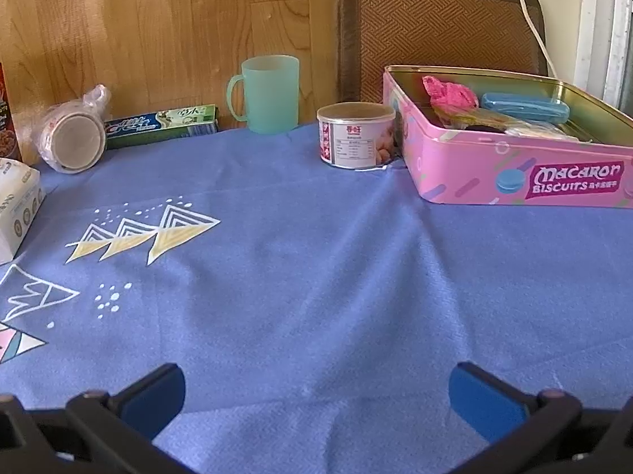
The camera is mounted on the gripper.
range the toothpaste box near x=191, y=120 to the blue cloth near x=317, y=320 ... 42.4 centimeters
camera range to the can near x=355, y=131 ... 40.0 centimeters
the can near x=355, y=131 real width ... 7.8 centimeters
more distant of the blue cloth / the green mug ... the green mug
